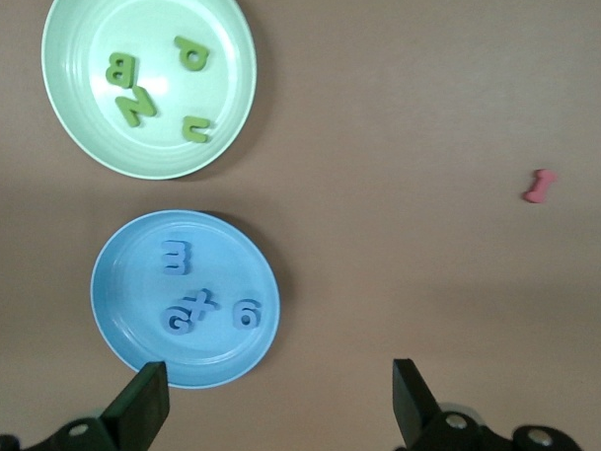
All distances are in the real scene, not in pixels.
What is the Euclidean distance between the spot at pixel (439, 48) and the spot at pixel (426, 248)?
Measured point to point, the spot at pixel (439, 48) and the spot at pixel (426, 248) are 19.2 centimetres apart.
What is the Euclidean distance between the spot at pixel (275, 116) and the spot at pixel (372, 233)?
Measured point to point, the spot at pixel (275, 116) and the spot at pixel (372, 233) are 15.2 centimetres apart.
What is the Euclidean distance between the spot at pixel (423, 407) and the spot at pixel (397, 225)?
Measured point to point, the spot at pixel (423, 407) and the spot at pixel (397, 225) are 28.7 centimetres apart.
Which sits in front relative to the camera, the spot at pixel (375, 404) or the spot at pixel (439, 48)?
Checking the spot at pixel (375, 404) against the spot at pixel (439, 48), the one with less depth is the spot at pixel (439, 48).
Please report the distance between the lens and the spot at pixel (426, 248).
Relative to the camera, the spot at pixel (426, 248) sits at a depth of 39.1 centimetres.
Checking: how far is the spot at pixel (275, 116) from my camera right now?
The spot at pixel (275, 116) lies at roughly 37.5 centimetres from the camera.
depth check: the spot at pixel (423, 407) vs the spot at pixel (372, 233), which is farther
For the spot at pixel (423, 407) versus the spot at pixel (372, 233), the deeper object is the spot at pixel (372, 233).
